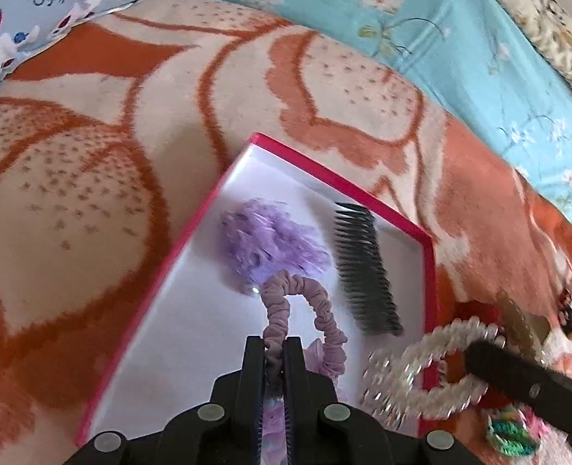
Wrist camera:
Operator: In terms of depth, which comes first from the camera: pixel 198,103 or pixel 426,15?
Robot: Pixel 198,103
Operator: Say which is more distant from the camera: pixel 193,65 or pixel 19,293.
Robot: Pixel 193,65
Operator: Say the depth of pixel 375,158.
Robot: Approx. 0.412 metres
Operator: Which is nearer to us in this shot, pixel 541,374 or pixel 69,197?
Robot: Pixel 541,374
Operator: What's the distance between pixel 375,158 and pixel 198,103?
Robot: Approx. 0.225 metres
